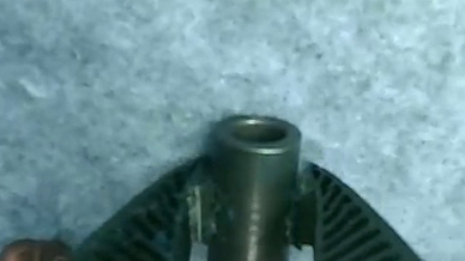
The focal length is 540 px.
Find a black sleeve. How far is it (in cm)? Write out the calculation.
Pixel: (254, 204)
Opposite edges: (210, 204), (292, 209)
Apparent span = sqrt((292 - 210)^2 + (209 - 204)^2) = 82 px
Physical span ≈ 1.7 cm
Depth = focal length * physical span / apparent span = 540 * 1.7 / 82 = 11.2 cm
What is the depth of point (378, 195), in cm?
12.4
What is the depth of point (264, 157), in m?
0.102
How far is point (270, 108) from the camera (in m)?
0.117
